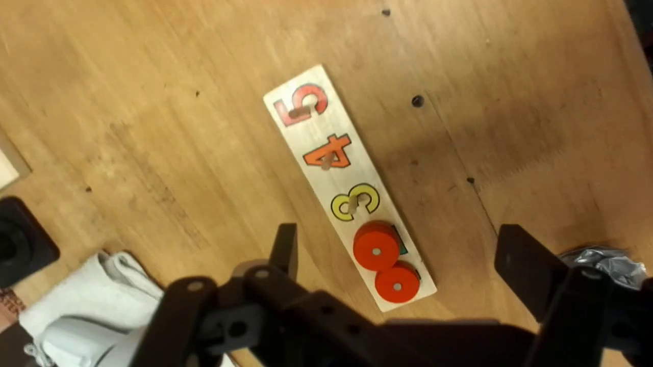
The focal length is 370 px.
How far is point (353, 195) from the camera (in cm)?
30.5
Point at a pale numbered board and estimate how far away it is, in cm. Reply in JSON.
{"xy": [318, 133], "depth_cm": 30.0}
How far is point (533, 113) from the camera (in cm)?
28.3
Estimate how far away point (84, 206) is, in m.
0.35
